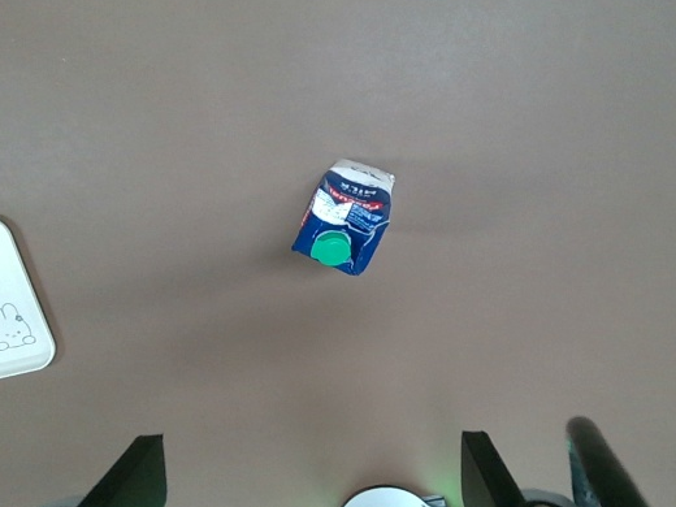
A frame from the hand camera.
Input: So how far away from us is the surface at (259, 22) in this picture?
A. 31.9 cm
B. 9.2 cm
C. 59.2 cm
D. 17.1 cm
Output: C
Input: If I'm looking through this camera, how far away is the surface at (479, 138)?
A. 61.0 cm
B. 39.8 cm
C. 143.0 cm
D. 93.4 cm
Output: A
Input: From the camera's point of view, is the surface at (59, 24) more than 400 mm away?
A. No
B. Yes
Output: B
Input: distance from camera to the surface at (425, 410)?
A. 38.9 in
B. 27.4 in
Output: B
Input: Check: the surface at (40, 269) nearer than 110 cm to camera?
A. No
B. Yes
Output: B
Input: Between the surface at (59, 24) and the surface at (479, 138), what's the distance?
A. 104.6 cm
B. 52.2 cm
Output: B
